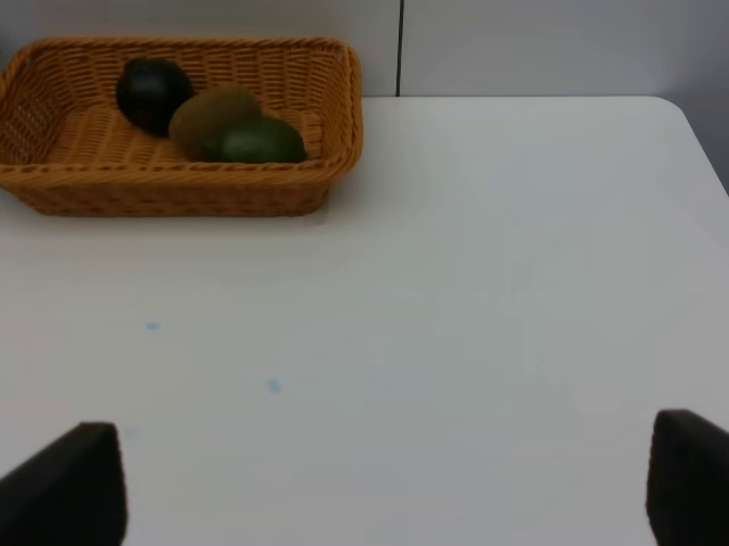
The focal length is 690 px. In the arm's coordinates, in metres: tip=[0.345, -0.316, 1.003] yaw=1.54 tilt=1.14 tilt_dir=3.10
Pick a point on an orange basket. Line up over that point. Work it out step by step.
Orange basket: pixel (172, 193)
Spot straight below the gripper: below the picture
Error right in the picture ≈ -0.131 m
Error up in the picture ≈ 0.341 m
Picture right, in the arm's axes = (cos(yaw), sin(yaw)) = (cos(1.54), sin(1.54)) = (0.031, 1.000)
Picture up, in the arm's axes = (-sin(yaw), cos(yaw)) = (-1.000, 0.031)
Move = error right × picture right + error up × picture up = -0.131 × (0.031, 1.000) + 0.341 × (-1.000, 0.031) = (-0.345, -0.120) m
Target = tip + move = (0.345, -0.316) + (-0.345, -0.120) = (0.000, -0.436) m
Distance to move = √((-0.345)² + (-0.120)²) = 0.365 m
Lined up to begin with (within 0.02 m)? 0.365 ≥ 0.02, so no
